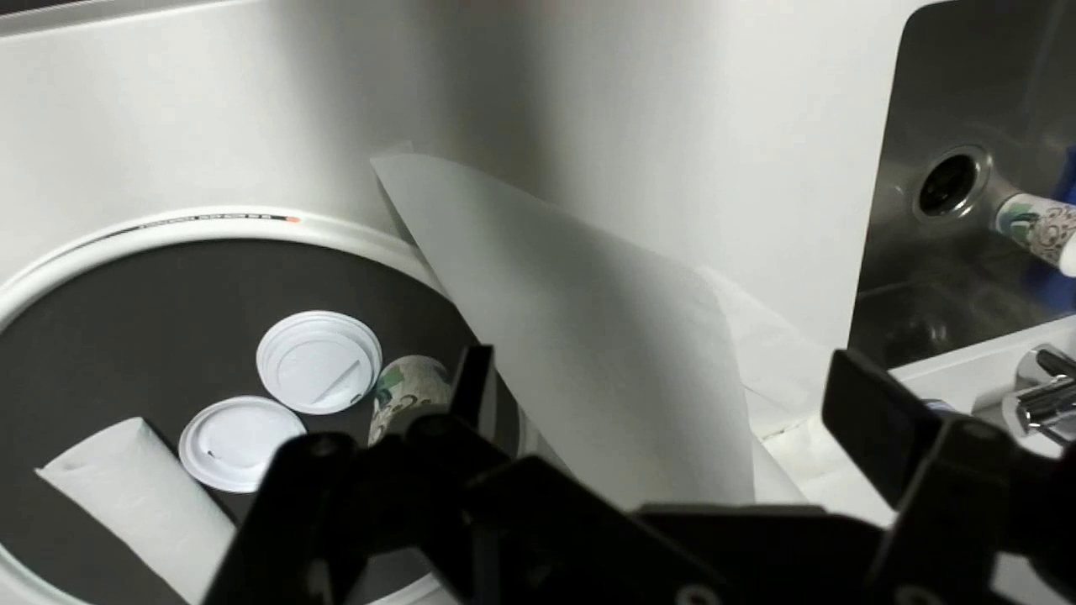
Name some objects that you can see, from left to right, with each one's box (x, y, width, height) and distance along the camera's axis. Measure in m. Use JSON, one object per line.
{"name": "round black tray", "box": [0, 240, 476, 365], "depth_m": 0.444}
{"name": "rolled white paper", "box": [37, 418, 198, 187], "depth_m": 0.446}
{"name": "white plastic lid", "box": [178, 396, 128, 97], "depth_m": 0.499}
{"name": "white plastic lid", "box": [256, 311, 126, 103], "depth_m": 0.469}
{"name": "patterned paper cup", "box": [368, 355, 83, 91], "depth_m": 0.462}
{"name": "white paper sheet", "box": [372, 155, 380, 353], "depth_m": 0.393}
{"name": "white paper sheet", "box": [699, 267, 133, 171], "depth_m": 0.643}
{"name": "metal sink", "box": [850, 0, 226, 368], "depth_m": 0.762}
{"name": "patterned paper cup", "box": [994, 193, 82, 83], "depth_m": 0.805}

